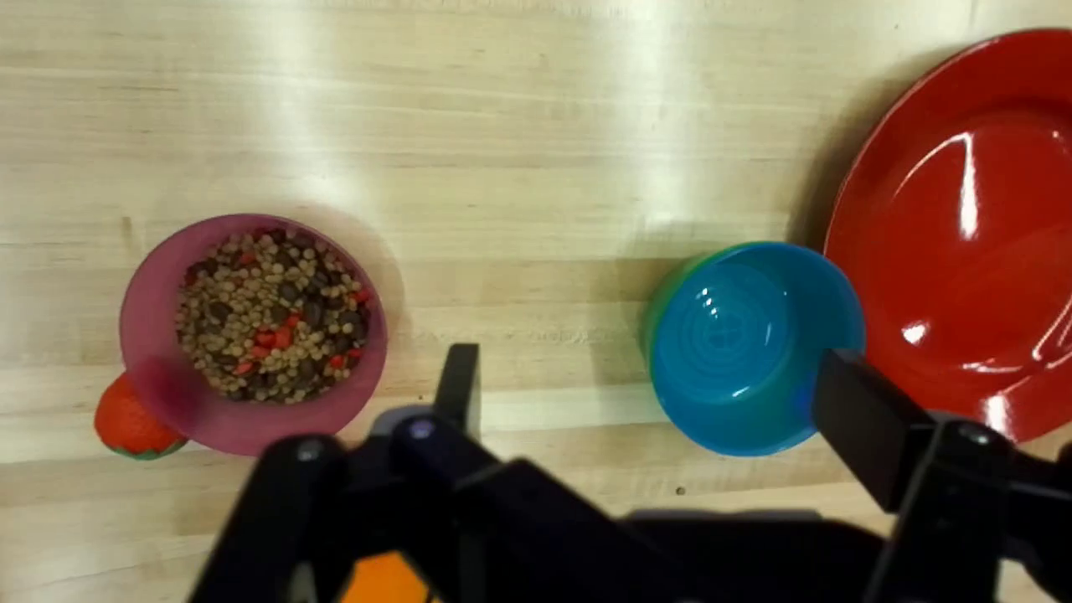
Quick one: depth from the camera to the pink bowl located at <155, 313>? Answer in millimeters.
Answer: 294 millimeters
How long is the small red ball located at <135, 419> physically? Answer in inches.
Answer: 1.6 inches
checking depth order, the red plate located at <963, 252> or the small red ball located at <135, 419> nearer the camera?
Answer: The small red ball
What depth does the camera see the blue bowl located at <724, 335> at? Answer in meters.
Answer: 0.364 meters
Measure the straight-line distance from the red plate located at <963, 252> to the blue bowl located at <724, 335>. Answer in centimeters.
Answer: 16.3 centimeters
